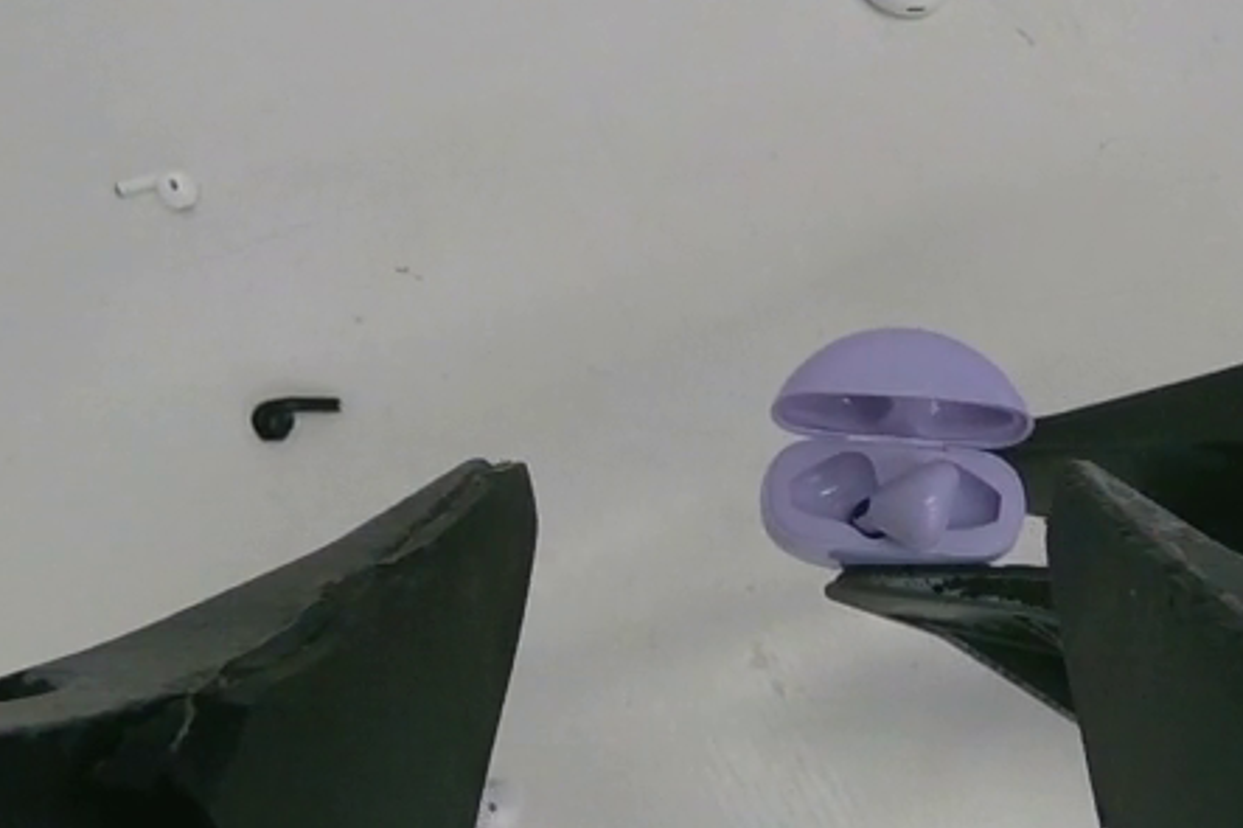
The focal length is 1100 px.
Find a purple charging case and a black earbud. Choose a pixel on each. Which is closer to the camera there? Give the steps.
Purple charging case: pixel (890, 408), depth ~ 19.9 cm
Black earbud: pixel (273, 416), depth ~ 42.4 cm
Depths: 19.9 < 42.4
Answer: purple charging case
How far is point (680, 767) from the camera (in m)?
0.411
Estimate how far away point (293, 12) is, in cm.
49.3
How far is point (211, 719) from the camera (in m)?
0.071
